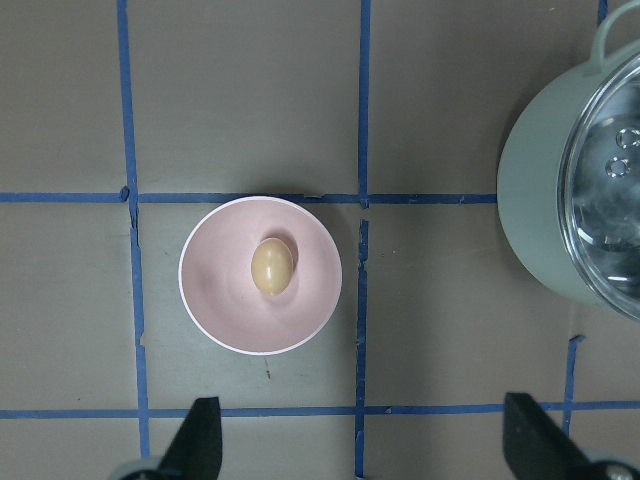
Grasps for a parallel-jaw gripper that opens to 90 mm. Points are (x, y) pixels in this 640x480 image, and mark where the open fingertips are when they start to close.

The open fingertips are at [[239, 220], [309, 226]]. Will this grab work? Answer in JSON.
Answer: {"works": false, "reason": "misses"}

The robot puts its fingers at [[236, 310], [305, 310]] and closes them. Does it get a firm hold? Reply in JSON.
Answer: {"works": false, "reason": "misses"}

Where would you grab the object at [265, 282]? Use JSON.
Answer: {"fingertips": [[243, 264], [302, 264]]}

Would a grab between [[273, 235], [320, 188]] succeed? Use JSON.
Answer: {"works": true}

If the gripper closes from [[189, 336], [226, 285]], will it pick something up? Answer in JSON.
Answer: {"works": true}

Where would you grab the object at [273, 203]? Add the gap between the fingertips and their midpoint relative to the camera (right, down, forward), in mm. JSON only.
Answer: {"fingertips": [[184, 236], [261, 267]], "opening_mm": 82, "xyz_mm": [-99, 10, 465]}

